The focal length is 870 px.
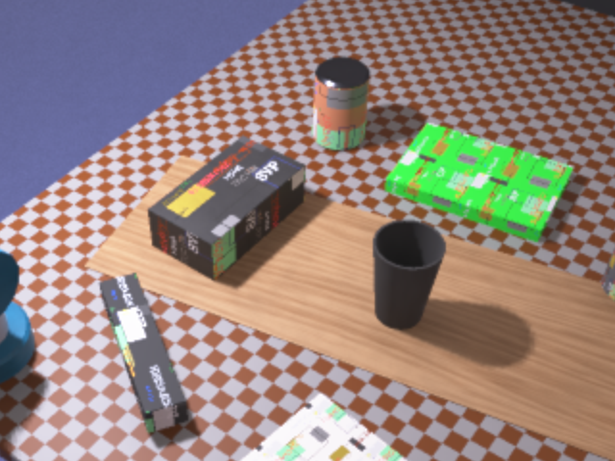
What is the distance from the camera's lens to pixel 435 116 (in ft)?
4.30

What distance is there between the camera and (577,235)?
1.13 meters

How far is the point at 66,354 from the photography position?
961 millimetres

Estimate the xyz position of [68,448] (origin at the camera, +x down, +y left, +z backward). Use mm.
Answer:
(224, 246, -871)

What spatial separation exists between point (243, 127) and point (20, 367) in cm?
50.9

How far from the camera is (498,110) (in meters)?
1.32

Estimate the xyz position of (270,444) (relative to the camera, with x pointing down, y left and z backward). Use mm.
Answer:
(220, 38, -885)

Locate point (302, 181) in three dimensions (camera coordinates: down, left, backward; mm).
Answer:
(-63, 7, -1132)

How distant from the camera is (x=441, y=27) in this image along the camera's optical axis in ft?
4.90

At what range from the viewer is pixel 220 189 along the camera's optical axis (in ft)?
3.54

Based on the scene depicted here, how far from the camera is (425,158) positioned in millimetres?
1204

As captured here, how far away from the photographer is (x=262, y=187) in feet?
3.56

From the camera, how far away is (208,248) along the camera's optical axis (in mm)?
1016
